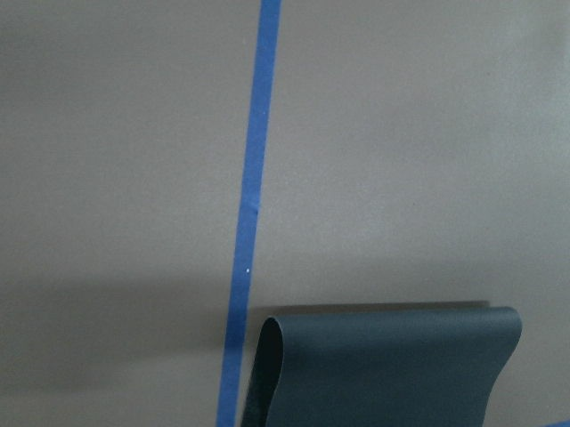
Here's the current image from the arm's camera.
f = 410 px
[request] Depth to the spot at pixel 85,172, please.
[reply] 7 inches
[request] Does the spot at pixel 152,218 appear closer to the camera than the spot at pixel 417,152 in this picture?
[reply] yes
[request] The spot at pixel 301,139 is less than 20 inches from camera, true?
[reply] yes
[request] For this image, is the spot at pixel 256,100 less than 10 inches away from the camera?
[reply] yes
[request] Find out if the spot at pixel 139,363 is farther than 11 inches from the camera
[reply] no
